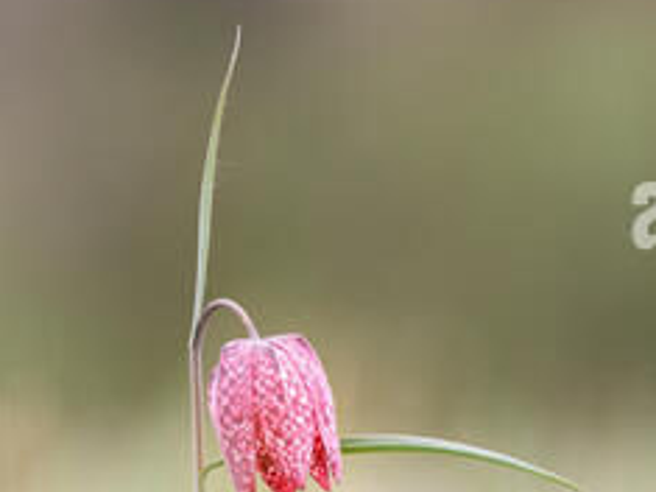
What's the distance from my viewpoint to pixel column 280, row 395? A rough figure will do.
about 24 in
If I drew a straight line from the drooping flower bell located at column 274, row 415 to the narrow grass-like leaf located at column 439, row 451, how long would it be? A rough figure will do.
about 2 in
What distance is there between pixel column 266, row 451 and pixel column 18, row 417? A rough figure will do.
about 4 in
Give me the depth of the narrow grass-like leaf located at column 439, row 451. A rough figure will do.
about 23 in
